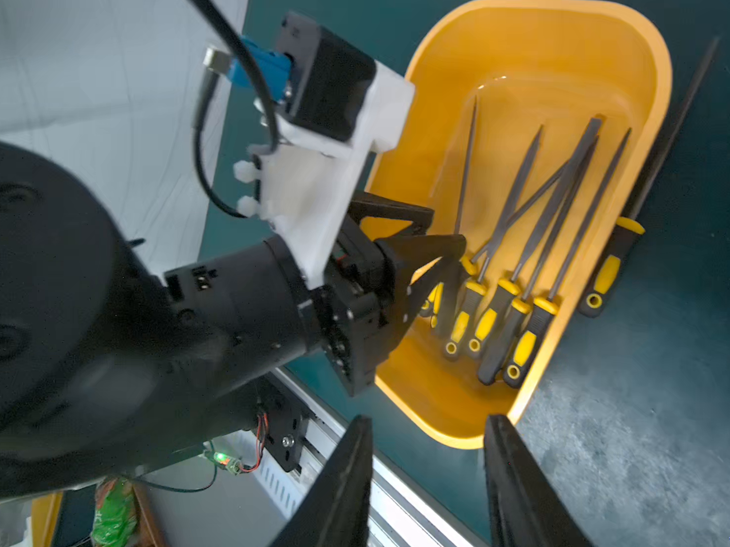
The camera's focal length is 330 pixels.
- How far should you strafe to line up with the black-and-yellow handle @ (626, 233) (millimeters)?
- 135 millimeters to the right
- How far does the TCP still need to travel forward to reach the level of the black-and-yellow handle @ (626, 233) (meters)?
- 0.132 meters
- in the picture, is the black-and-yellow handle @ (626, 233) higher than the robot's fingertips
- yes
